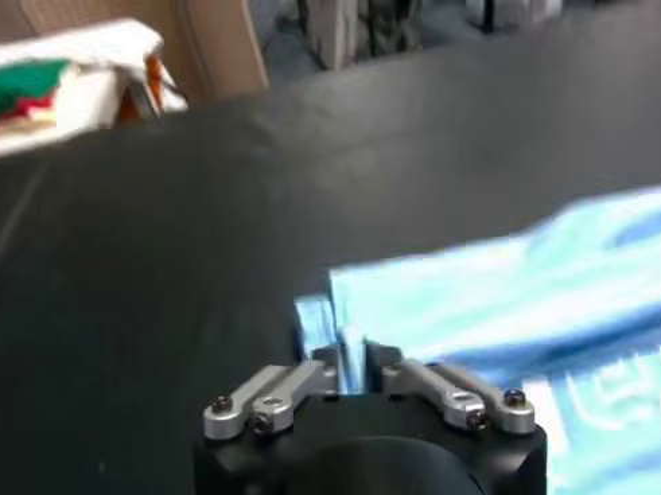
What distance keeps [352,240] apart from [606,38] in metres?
0.44

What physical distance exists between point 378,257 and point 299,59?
3.00 m

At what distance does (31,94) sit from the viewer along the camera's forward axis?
0.60m

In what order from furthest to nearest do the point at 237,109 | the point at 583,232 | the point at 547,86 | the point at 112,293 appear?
the point at 237,109, the point at 547,86, the point at 112,293, the point at 583,232

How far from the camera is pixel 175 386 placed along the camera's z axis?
0.27 metres

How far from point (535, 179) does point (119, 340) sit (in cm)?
33.7

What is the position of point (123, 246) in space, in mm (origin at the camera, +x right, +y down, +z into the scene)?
(-175, -1, 376)

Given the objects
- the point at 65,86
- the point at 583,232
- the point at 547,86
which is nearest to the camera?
the point at 583,232

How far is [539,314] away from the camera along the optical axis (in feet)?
0.84

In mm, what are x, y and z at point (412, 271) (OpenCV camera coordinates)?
(55, 16, 293)

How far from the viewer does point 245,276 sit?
327mm

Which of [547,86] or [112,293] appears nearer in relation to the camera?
[112,293]

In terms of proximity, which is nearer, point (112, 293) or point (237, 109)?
point (112, 293)

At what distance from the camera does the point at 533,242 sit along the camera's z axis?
11.38 inches

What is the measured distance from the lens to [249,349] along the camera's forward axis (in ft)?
0.92

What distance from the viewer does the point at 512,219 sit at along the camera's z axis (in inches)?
12.87

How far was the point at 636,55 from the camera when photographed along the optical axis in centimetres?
48.0

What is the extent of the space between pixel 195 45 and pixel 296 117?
5.029 ft

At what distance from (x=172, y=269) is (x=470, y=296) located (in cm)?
22.2

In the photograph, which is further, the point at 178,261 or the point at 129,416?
the point at 178,261

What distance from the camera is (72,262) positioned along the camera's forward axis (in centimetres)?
37.2

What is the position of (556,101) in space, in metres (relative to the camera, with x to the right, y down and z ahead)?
(0.227, -0.146, 0.437)

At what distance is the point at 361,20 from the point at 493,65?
2.26 metres
